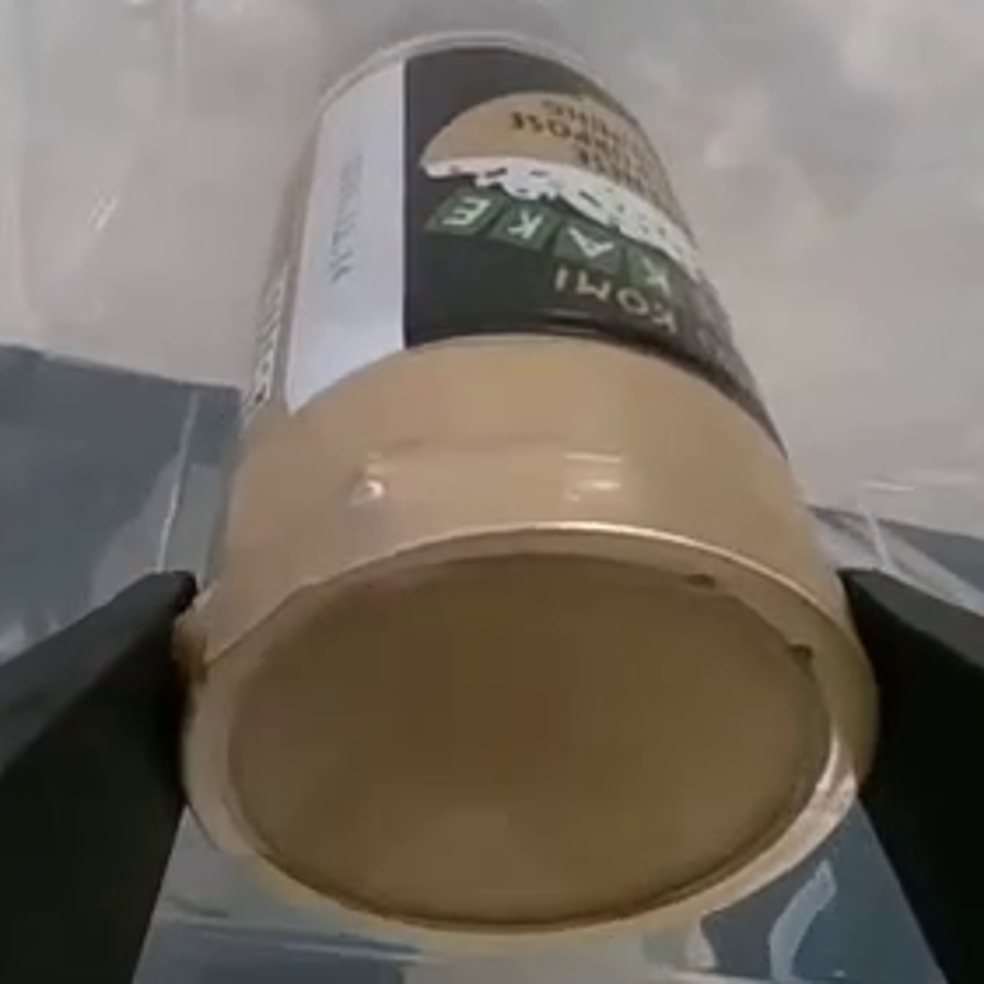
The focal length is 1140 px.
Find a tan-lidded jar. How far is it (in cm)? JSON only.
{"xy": [530, 723], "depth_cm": 10.2}
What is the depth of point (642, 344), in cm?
10.3
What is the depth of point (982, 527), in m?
0.253
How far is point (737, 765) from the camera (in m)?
0.103
